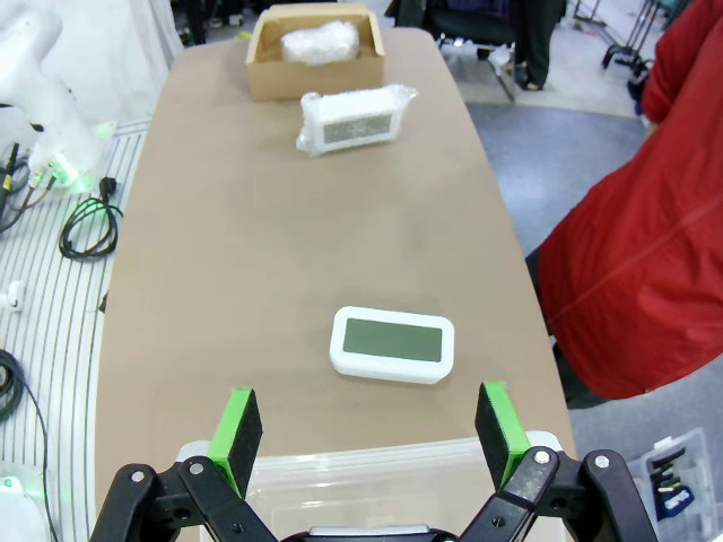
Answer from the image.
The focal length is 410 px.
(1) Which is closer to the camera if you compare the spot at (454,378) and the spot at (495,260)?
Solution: The spot at (454,378)
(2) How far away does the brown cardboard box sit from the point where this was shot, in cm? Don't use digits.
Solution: Sixty-three centimetres
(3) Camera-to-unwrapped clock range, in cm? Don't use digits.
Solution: Forty-five centimetres
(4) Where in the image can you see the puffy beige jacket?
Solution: Not in this picture
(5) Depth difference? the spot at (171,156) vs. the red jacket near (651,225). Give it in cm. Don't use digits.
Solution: Twenty centimetres
